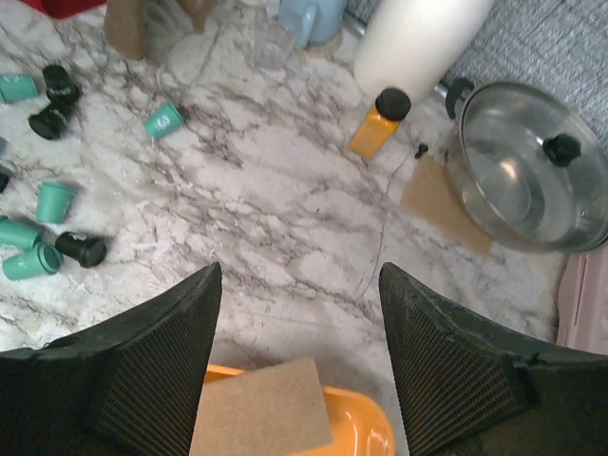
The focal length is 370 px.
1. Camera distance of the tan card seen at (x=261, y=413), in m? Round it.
0.36
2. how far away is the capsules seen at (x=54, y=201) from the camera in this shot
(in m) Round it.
0.40
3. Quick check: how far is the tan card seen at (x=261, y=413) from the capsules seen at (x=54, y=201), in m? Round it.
0.31
